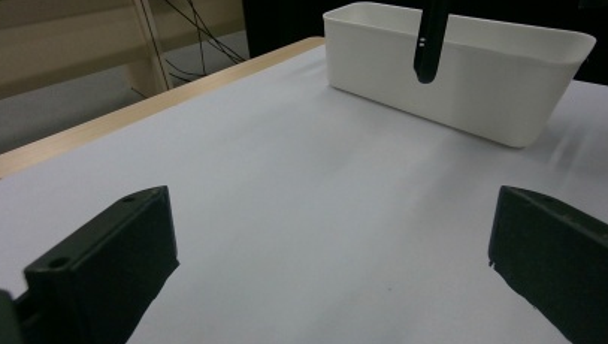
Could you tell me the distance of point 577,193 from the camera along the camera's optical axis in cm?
28.6

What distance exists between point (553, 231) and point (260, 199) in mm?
240

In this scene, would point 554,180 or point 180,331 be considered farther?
point 554,180

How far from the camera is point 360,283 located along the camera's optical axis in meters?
0.224

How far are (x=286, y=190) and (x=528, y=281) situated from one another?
233mm

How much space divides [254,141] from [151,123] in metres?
0.141

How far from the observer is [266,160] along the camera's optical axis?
0.337 metres

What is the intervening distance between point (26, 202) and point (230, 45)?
171.5 cm

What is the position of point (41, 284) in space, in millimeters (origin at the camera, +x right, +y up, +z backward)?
(-44, -19, -54)

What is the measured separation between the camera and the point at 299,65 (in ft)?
1.780

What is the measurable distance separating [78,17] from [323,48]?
1.240 meters

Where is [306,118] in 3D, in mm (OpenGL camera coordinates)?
(4, 66, -402)

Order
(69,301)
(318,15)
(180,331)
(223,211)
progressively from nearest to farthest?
1. (69,301)
2. (180,331)
3. (223,211)
4. (318,15)

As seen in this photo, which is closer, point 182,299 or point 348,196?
point 182,299

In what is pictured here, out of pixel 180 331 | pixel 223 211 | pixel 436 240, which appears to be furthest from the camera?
pixel 223 211

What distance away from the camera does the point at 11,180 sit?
1.052ft

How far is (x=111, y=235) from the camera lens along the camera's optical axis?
0.064 metres

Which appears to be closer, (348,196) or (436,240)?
(436,240)

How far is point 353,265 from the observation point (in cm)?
23.6

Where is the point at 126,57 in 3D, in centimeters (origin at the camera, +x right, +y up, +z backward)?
(-82.3, 52.9, -150.0)

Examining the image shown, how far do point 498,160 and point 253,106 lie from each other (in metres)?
0.293

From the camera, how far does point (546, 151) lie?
1.101 ft

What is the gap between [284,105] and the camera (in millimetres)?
432
